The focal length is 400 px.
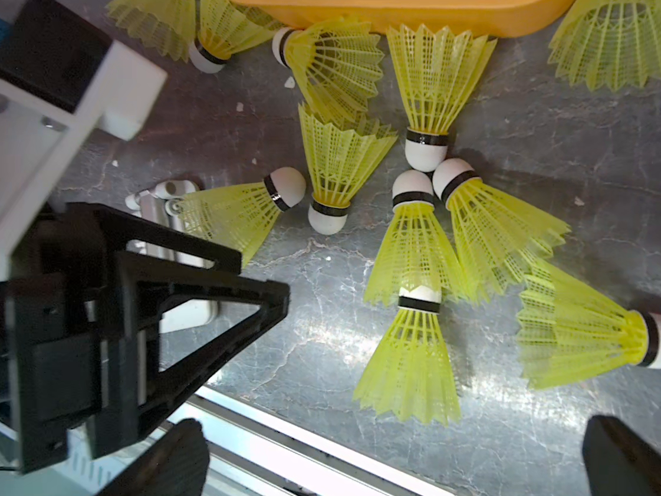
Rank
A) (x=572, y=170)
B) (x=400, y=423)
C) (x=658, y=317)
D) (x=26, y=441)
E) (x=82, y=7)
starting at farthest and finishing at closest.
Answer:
(x=82, y=7)
(x=400, y=423)
(x=572, y=170)
(x=658, y=317)
(x=26, y=441)

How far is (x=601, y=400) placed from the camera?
0.216 metres

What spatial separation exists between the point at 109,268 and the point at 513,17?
8.48 inches

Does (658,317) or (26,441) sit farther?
(658,317)

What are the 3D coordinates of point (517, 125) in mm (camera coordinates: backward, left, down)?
(-230, -118, -72)

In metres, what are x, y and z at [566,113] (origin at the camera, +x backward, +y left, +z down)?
(-0.216, -0.143, -0.076)

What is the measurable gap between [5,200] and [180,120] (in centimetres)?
21.7

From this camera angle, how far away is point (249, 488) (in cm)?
33.9

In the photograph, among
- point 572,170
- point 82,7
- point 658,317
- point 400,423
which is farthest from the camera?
point 82,7

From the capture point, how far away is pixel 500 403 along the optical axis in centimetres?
24.4

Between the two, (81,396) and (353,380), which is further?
(353,380)

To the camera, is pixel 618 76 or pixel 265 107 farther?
pixel 265 107

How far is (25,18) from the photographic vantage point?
0.147 metres

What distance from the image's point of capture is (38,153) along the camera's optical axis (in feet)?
0.529

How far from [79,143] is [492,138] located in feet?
0.693

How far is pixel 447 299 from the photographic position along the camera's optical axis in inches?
10.10

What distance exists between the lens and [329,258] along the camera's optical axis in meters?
0.297

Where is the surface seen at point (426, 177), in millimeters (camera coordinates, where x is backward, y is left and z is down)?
(-245, -63, -43)

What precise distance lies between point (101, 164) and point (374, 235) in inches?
11.09

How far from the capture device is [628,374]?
0.208 m

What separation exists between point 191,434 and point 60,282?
80mm

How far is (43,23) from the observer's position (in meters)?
0.149

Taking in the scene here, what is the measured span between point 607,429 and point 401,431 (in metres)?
0.210
